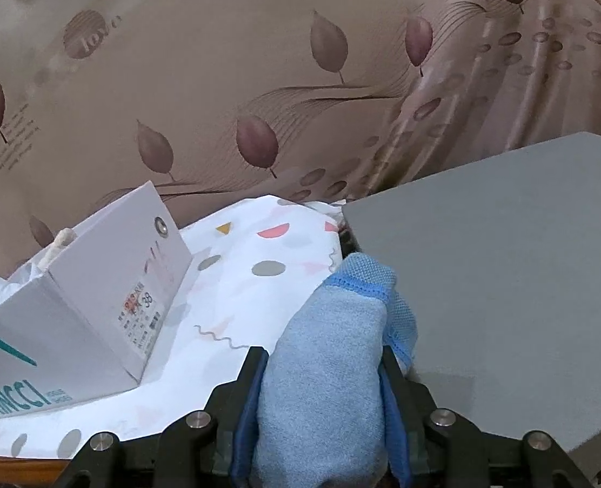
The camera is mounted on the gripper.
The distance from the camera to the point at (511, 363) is 6 in.
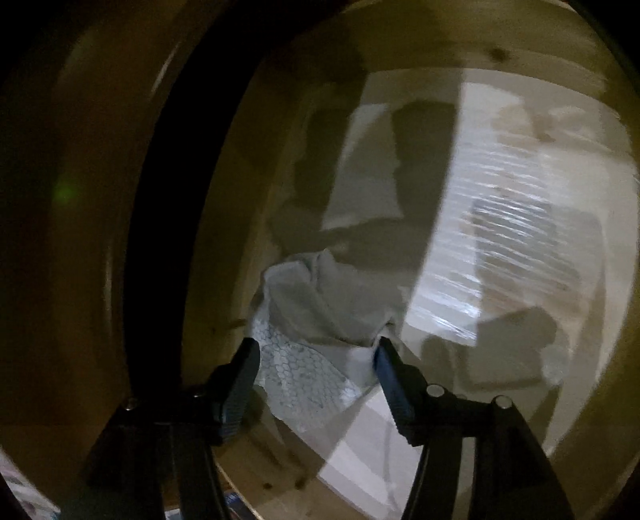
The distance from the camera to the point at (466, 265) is 5 in.
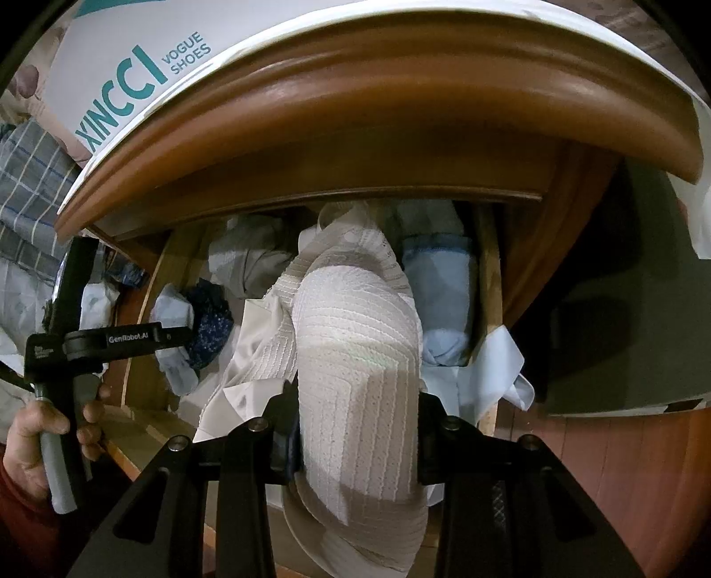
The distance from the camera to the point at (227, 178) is 5 in.
